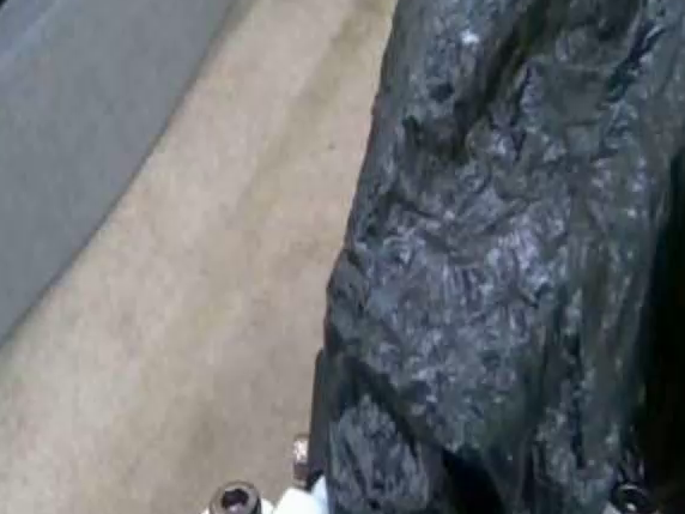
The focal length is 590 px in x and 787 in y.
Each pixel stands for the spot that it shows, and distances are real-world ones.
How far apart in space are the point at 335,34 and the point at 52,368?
44.4 centimetres

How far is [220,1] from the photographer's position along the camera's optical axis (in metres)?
0.758

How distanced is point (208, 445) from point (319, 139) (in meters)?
0.292

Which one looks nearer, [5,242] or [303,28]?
[5,242]

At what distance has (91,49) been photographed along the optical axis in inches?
22.38

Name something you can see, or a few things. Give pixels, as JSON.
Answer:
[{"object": "trash bin", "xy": [508, 245]}]

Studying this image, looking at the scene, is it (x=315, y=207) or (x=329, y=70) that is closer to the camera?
(x=315, y=207)

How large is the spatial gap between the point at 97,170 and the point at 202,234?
11.7cm

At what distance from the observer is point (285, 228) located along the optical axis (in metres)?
0.614

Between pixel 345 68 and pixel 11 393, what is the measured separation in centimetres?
45.1

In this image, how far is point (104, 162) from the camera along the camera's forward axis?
2.026 ft

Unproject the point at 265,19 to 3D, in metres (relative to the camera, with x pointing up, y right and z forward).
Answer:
(0.229, -0.101, 0.782)

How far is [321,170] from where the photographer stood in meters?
0.649

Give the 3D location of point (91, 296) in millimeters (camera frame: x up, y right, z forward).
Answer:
(-30, -254, 591)

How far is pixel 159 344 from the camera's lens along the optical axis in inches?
22.01

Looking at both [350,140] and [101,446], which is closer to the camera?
[101,446]

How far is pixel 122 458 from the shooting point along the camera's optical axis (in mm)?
506

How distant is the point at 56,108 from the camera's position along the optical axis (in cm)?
54.7
